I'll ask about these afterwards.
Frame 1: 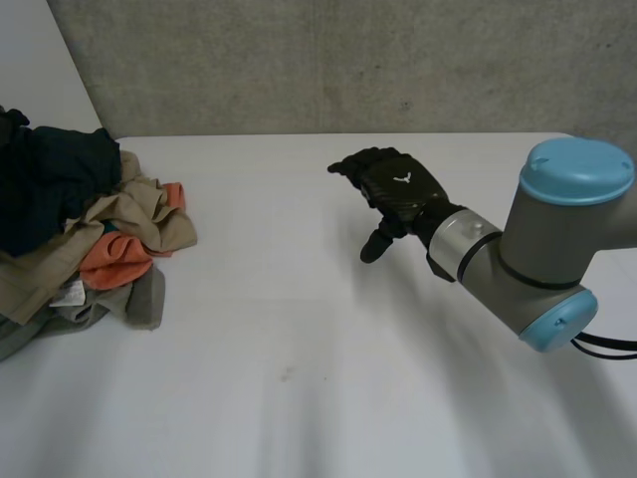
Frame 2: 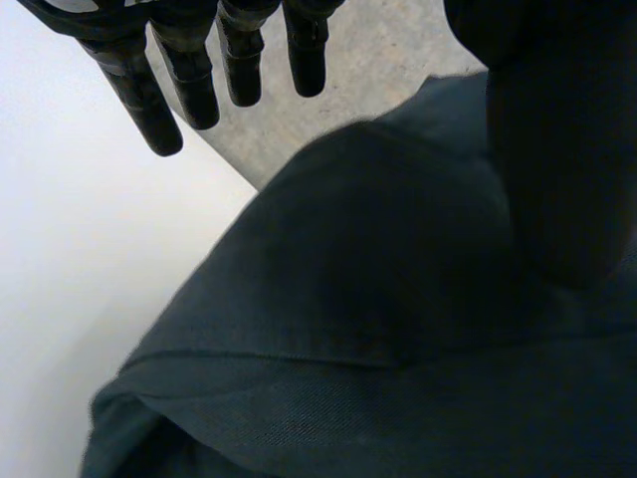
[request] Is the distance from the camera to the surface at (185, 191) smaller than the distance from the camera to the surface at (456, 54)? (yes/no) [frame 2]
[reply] yes
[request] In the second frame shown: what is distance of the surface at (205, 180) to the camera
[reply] 526 millimetres
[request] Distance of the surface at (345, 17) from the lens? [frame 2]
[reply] 546 millimetres
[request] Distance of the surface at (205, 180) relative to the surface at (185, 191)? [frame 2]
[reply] 50 millimetres
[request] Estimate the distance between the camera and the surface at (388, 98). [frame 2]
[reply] 591 millimetres
